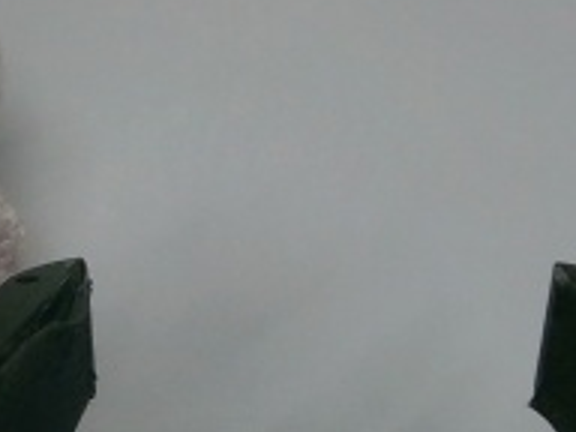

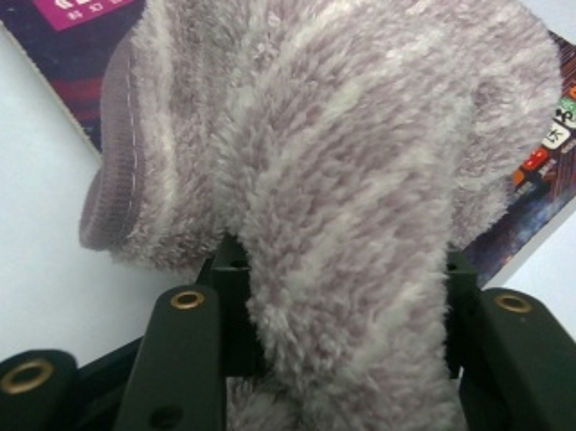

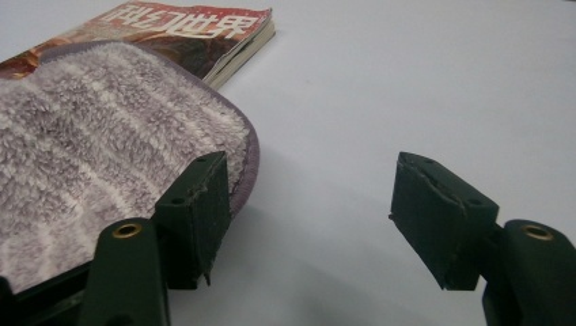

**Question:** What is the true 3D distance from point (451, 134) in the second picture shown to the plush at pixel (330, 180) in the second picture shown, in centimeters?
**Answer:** About 2.1cm

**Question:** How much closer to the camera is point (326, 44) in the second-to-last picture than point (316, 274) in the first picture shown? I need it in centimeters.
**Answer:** 10.9cm

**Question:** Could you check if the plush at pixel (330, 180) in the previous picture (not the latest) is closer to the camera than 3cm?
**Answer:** No

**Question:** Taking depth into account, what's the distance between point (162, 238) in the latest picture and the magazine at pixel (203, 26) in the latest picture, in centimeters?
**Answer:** About 24.6cm

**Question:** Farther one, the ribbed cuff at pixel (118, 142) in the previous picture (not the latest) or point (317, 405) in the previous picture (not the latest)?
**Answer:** The ribbed cuff at pixel (118, 142) in the previous picture (not the latest)

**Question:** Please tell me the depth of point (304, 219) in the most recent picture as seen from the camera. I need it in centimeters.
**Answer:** About 14.7cm

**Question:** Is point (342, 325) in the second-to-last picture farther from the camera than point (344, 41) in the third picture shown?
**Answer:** No

